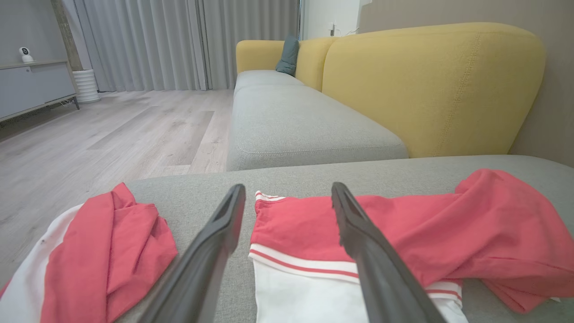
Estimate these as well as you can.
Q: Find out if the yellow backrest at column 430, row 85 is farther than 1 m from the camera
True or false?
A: False.
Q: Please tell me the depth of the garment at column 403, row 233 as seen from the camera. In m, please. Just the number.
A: 0.21
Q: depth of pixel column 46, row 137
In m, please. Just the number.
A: 1.57
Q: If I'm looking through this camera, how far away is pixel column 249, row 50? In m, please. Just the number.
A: 2.55
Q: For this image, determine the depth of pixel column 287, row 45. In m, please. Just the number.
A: 2.28
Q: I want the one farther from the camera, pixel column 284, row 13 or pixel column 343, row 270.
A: pixel column 284, row 13
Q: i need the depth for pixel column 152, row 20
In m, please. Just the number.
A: 2.93
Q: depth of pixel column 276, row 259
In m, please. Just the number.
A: 0.20
